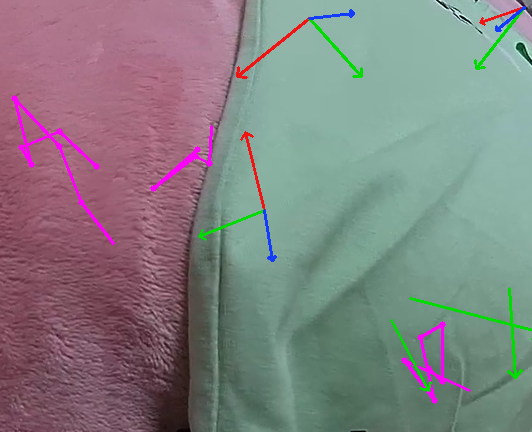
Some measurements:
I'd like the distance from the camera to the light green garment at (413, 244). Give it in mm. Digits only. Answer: 136
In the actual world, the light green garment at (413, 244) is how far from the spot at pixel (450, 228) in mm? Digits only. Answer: 23
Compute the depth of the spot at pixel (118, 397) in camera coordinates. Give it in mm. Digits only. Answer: 88
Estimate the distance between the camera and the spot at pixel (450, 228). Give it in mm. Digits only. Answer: 149
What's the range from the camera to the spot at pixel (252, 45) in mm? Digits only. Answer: 155
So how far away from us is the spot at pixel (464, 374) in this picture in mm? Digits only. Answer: 133
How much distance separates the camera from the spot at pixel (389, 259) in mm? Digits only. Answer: 129
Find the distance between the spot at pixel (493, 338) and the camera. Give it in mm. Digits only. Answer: 141
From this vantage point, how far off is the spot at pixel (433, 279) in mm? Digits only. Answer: 135
